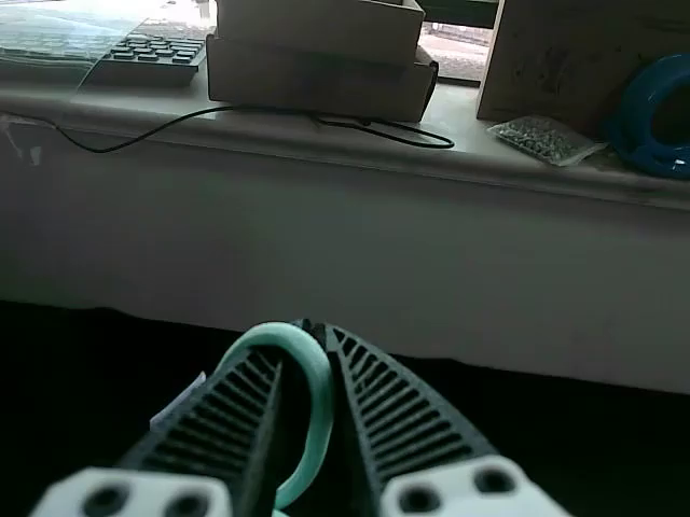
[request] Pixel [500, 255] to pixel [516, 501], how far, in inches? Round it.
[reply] 17 inches
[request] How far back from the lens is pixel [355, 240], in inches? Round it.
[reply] 19 inches
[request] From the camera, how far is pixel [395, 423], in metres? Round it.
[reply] 0.09 metres
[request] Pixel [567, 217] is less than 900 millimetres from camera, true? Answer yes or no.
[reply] yes
